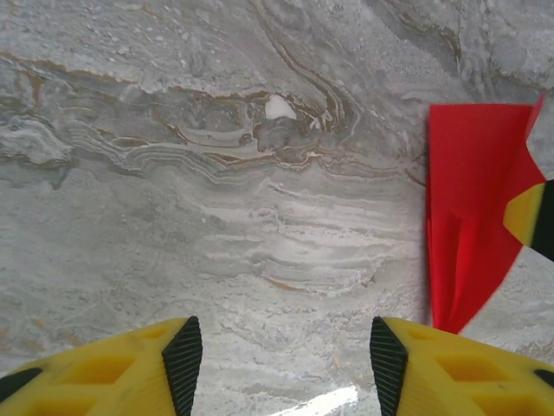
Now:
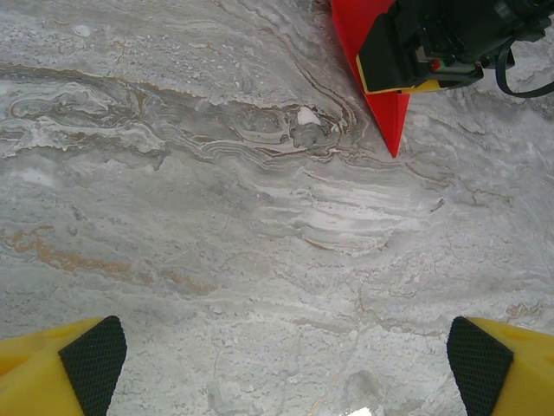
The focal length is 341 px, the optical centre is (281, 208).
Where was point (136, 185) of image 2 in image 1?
[24, 211]
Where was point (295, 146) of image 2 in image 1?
[260, 149]
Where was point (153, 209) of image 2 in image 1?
[49, 245]
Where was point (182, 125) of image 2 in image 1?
[98, 122]
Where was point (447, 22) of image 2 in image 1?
moved
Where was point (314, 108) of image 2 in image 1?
[289, 97]
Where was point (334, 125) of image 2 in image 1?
[315, 119]
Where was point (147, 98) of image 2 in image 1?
[47, 83]
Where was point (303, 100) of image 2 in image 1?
[274, 86]
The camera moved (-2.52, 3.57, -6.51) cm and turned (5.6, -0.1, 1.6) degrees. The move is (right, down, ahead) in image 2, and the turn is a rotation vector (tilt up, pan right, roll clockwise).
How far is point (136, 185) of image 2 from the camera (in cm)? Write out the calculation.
Match in image 1: (24, 211)
Lens distortion: small
With the camera's turn undone = (24, 211) rotated by (-5.6, 0.1, -1.6) degrees = (24, 252)
Shift in x = 24 - 136 = -112 px
Pixels from centre = 24 - 281 = -257 px
Depth = (focal length · move right - pixels from centre · move ahead) / shift = (341 · (-2.52) - (-257) · (-6.51)) / (-112) = (-859.32 - 1673.07) / (-112) = -2532.39 / (-112) = 22.6 cm
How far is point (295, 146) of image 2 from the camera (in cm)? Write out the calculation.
Match in image 1: (260, 149)
Lens distortion: small
With the camera's turn undone = (260, 149) rotated by (-5.6, 0.1, -1.6) degrees = (260, 183)
Shift in y = 183 - 146 = 37 px
Pixels from centre = 183 - 208 = -25 px
Depth = (focal length · move down - pixels from centre · move ahead) / shift = (341 · 3.57 - (-25) · (-6.51)) / 37 = (1217.37 - 162.75) / 37 = 1054.62 / 37 = 28.5 cm
